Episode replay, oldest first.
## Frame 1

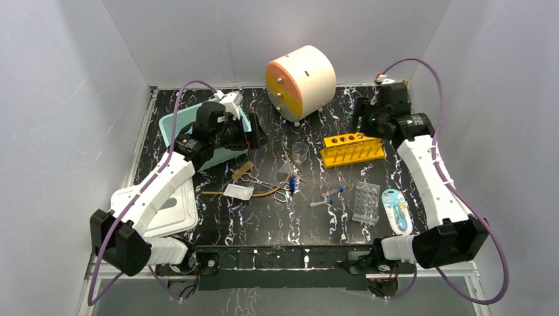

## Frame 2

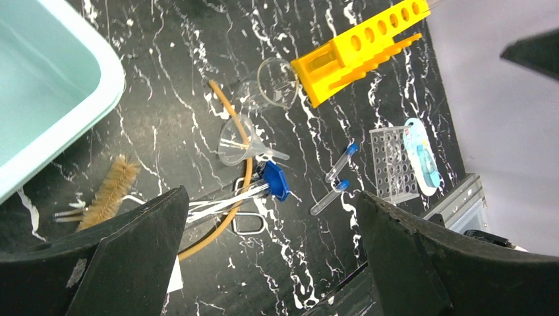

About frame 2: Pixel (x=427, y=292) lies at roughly 80 mm from the camera.
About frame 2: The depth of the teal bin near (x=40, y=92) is 271 mm.
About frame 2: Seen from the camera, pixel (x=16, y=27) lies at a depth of 220 mm.
